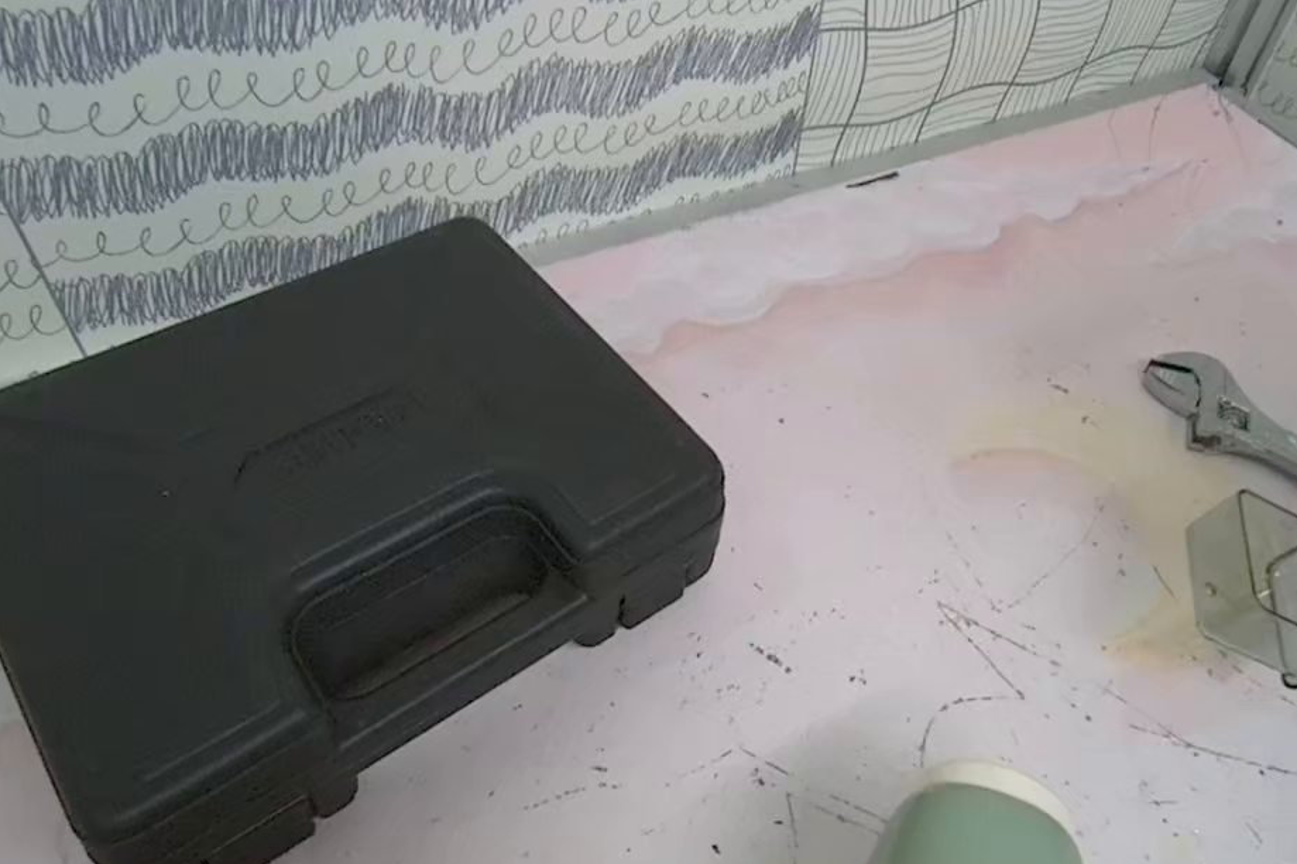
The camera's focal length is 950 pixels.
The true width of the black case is 8.9 inches.
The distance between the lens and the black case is 12.5 inches.
